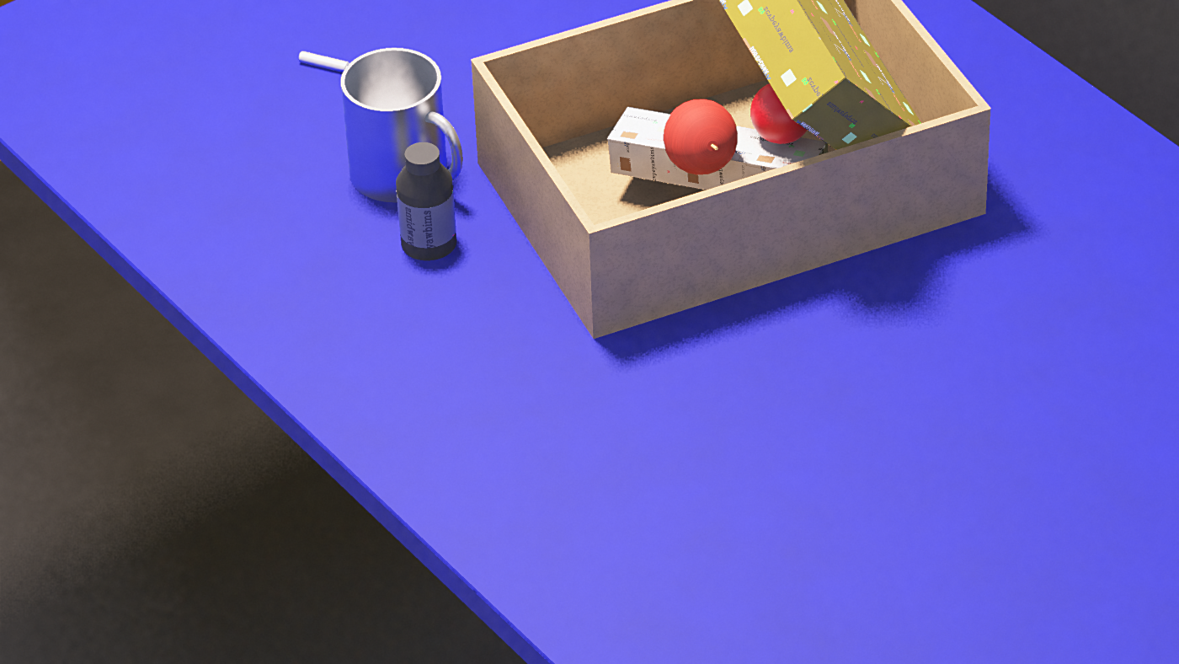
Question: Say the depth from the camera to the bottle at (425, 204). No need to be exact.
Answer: 3.4 m

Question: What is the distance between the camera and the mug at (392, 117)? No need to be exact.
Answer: 3.4 m

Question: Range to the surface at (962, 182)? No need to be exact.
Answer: 3.4 m

